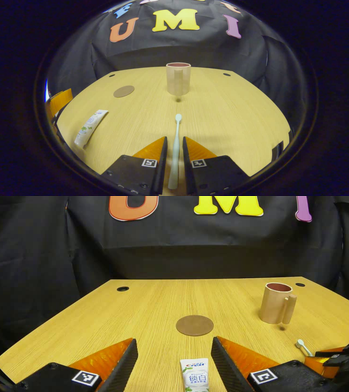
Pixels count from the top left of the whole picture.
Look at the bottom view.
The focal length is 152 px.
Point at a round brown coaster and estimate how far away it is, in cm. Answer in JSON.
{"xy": [194, 325], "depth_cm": 33.7}
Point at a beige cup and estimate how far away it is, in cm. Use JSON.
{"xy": [277, 302], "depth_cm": 28.5}
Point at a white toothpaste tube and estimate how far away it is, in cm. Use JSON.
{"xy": [195, 389], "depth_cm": 15.8}
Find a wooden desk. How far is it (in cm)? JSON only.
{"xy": [139, 304], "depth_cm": 45.3}
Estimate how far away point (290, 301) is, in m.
0.254
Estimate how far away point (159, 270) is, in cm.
70.8
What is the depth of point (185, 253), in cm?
67.8
